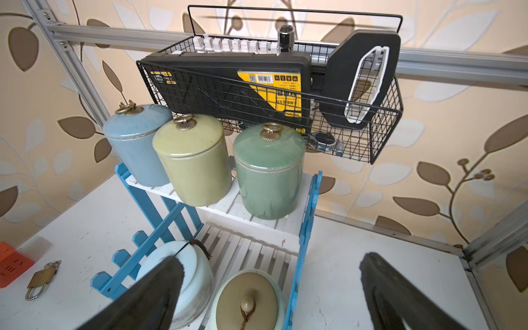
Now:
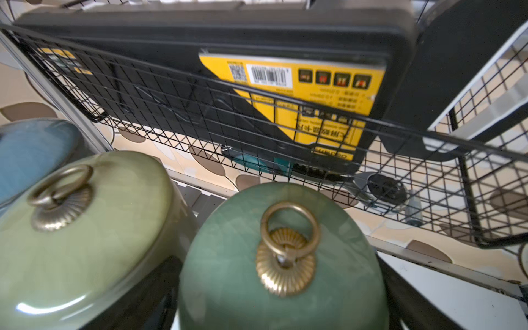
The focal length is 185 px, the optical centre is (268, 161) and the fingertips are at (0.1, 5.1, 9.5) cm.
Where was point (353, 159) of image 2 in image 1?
[302, 115]
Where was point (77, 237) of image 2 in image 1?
[194, 132]
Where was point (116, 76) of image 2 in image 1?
[191, 83]
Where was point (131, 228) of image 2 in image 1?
[211, 132]
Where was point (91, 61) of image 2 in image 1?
[181, 76]
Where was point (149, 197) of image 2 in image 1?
[214, 125]
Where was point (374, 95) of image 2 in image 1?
[300, 83]
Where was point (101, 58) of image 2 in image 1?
[187, 74]
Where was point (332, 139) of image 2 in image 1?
[291, 106]
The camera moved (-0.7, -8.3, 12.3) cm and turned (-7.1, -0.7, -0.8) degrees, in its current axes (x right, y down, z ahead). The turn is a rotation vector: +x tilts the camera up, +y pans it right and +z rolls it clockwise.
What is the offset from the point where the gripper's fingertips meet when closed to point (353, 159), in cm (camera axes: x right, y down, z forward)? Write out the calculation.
Match in image 1: (302, 115)
Lens distortion: small, but non-square pixels can throw off triangulation
Estimated depth ≈ 12.0 cm
Right of the camera = (x - centre x) · depth / focal length = (353 - 268) · 12.0 / 185 = 5.5 cm
Down from the camera = (y - centre y) · depth / focal length = (159 - 161) · 12.0 / 185 = -0.1 cm
From the fingertips = (right, down, depth) - fingertips = (5.5, -0.1, 12.0) - (0.1, 5.1, 9.5) = (5.4, -5.2, 2.5) cm
Between the fingers? no
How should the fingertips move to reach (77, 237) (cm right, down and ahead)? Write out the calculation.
Match in image 1: (194, 132)
Lens distortion: small, but non-square pixels can throw off triangulation
Estimated depth ≈ 7.7 cm
Right of the camera ≈ -8.0 cm
Down from the camera ≈ 2.9 cm
From the fingertips = (right, down, depth) - fingertips = (-8.0, 2.9, 7.7) - (0.1, 5.1, 9.5) = (-8.1, -2.2, -1.8) cm
Between the fingers? no
